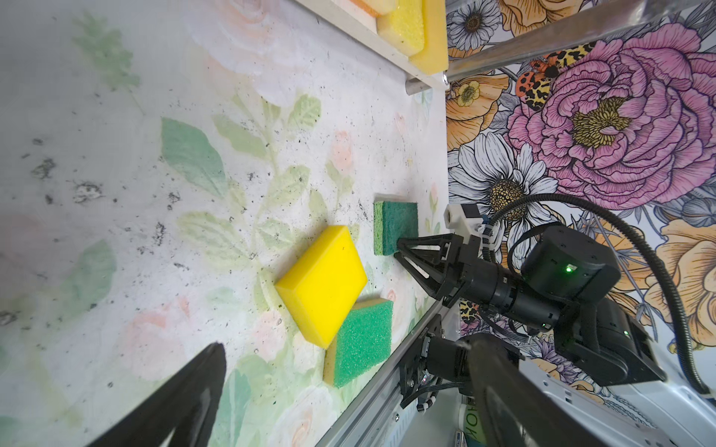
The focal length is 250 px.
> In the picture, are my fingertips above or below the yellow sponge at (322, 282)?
In the picture, the fingertips are below the yellow sponge at (322, 282).
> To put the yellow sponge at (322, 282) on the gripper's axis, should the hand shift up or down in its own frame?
You'd move down.
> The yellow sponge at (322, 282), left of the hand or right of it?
Confirmed: left.
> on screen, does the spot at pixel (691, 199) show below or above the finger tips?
The spot at pixel (691, 199) appears above the finger tips in the photo.
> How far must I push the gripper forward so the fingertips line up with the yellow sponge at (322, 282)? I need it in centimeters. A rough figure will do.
Approx. 11 cm.
